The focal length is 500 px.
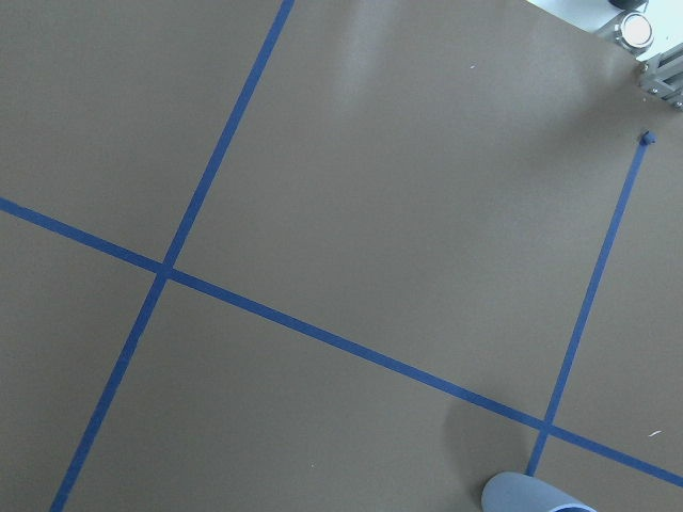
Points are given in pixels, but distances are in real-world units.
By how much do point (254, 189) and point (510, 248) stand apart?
0.260 metres

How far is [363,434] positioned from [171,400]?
178 millimetres

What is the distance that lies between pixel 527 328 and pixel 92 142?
17.65 inches

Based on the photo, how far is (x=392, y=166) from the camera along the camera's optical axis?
1.592 feet

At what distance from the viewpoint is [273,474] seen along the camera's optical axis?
17.83 inches

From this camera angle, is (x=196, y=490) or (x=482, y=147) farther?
(x=482, y=147)

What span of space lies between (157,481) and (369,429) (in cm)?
19.5

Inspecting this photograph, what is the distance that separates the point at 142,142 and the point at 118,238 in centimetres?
8.9

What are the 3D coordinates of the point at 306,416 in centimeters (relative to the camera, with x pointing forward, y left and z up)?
(46.0, 3.3, -14.6)

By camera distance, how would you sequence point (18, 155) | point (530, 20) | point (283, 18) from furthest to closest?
point (530, 20) > point (283, 18) > point (18, 155)

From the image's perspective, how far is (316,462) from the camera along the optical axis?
1.508 feet

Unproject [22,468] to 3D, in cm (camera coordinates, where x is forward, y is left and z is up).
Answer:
(41.9, 27.1, -17.9)

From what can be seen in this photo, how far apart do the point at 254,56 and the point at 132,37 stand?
11.0cm

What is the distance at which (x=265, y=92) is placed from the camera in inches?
18.46

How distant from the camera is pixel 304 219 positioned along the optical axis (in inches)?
18.47

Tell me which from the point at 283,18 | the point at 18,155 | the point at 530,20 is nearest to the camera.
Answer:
the point at 18,155

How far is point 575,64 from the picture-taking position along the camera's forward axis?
1.715 ft

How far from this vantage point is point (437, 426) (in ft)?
1.575

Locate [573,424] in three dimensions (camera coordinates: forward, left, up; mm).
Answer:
(503, -235, -168)

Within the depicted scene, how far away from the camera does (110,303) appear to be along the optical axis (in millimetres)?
437

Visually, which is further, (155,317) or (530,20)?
(530,20)

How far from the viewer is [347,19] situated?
1.591 feet

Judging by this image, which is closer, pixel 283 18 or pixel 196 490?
pixel 196 490
